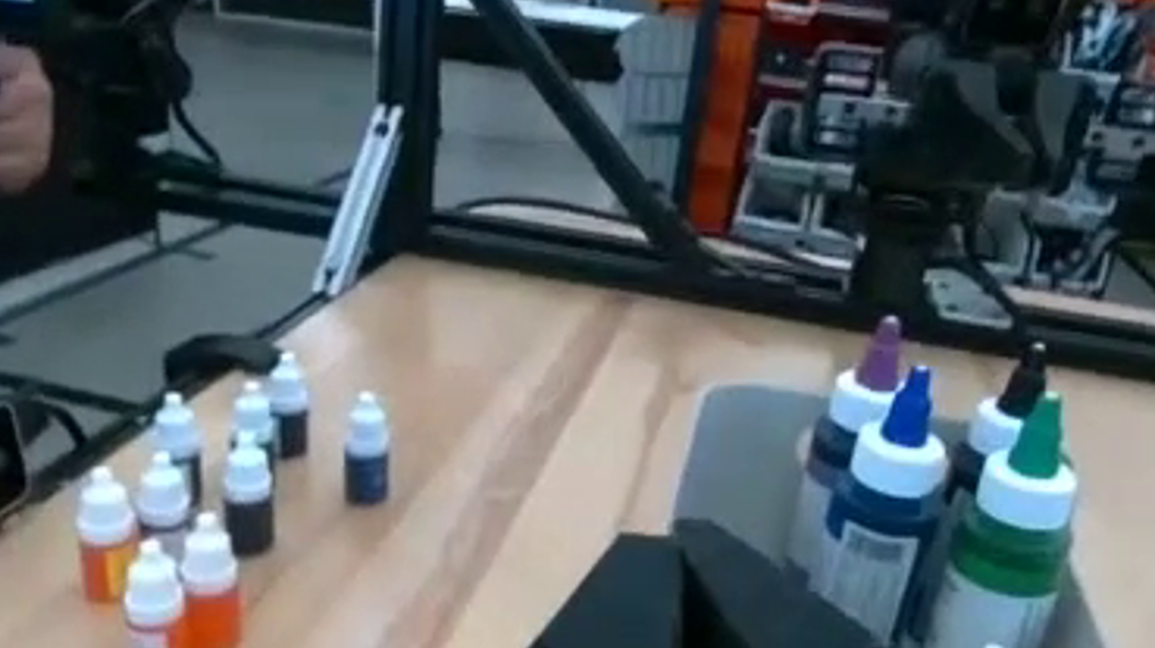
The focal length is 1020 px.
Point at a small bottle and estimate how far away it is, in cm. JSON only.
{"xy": [107, 524], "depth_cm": 35.1}
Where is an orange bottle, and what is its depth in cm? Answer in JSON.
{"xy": [211, 580], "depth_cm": 33.3}
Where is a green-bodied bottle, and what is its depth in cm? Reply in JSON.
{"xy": [1012, 546], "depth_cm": 30.9}
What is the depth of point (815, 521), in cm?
36.9
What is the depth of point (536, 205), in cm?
85.0
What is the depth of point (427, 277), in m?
0.72
